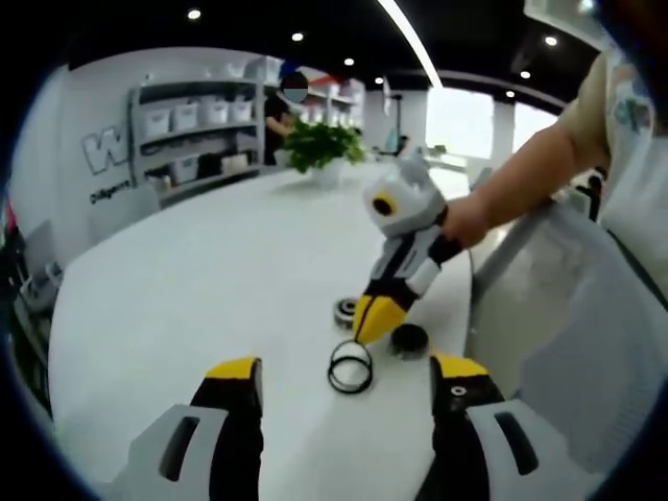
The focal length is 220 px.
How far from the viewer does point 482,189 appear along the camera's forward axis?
9.39 inches

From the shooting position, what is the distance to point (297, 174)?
1.255m

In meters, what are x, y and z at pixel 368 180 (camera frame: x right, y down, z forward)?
(0.136, -0.390, 1.083)

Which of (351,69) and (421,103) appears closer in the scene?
(351,69)

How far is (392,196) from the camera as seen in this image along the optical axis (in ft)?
0.689

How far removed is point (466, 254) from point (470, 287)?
122 millimetres

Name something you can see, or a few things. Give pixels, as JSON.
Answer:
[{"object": "rings", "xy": [350, 365]}]

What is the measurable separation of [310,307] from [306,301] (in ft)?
0.048

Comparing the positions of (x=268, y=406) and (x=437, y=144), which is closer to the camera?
(x=268, y=406)

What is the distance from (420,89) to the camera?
3.754 m

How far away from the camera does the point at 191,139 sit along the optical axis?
6.052ft

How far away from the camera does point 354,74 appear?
3592mm

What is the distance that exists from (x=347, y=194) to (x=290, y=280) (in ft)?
1.813

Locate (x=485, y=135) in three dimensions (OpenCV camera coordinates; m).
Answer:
(3.116, -2.632, 3.547)

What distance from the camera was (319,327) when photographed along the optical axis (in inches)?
10.30

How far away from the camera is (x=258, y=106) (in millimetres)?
1970

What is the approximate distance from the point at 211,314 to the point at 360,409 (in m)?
0.234

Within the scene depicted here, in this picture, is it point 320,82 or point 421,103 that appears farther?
point 421,103
